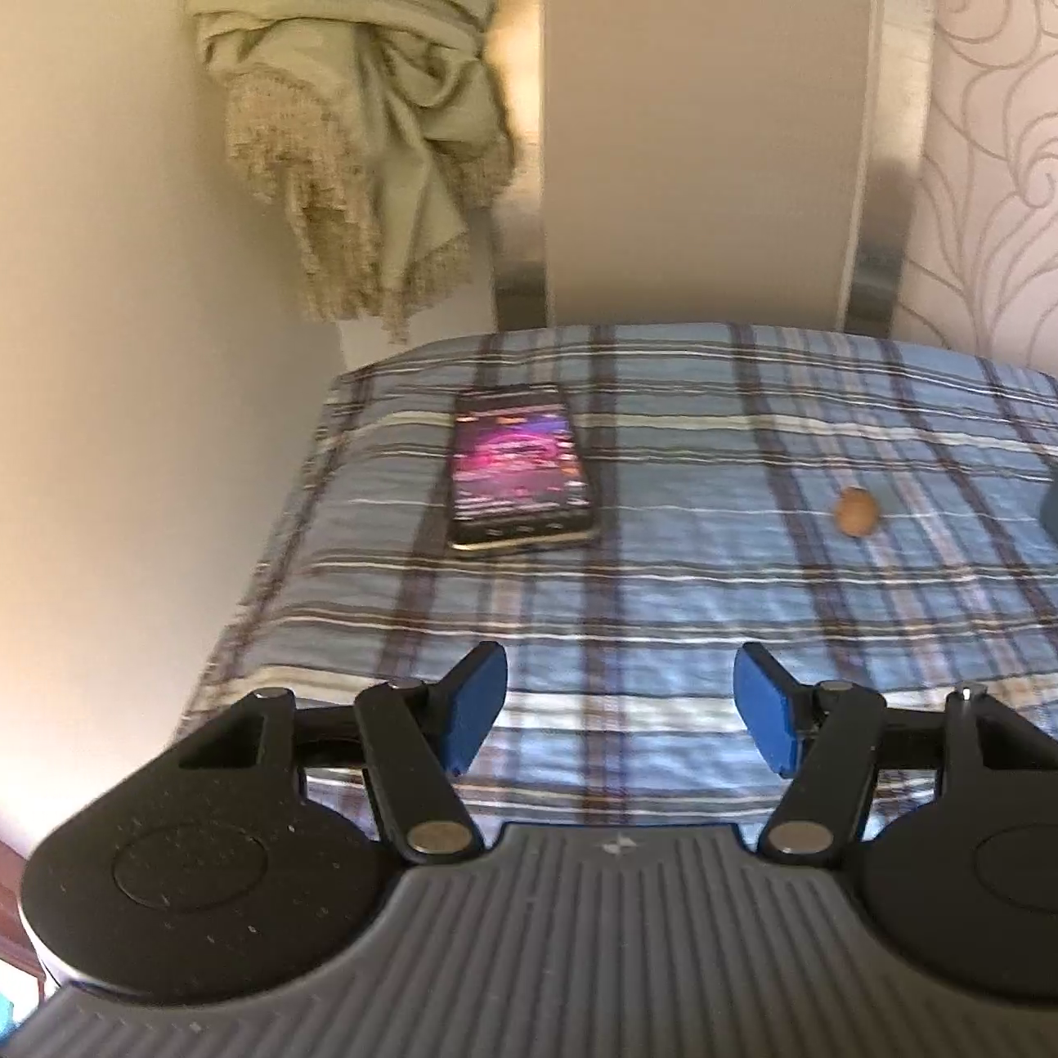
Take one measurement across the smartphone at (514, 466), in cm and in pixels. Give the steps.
True span ≈ 7.4 cm
Opposite edges: (450, 473), (581, 460)
Span in pixels = sqrt((581 - 450)^2 + (473 - 460)^2) = 132 px
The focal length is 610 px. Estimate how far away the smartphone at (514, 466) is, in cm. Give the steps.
Depth = focal length * true span / span in pixels = 610 * 7.4 / 132 = 34.2 cm
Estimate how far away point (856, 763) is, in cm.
7.4
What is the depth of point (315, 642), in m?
0.243
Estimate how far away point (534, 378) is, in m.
0.436
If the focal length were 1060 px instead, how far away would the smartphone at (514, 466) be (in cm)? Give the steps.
Depth = focal length * true span / span in pixels = 1060 * 7.4 / 132 = 59.4 cm
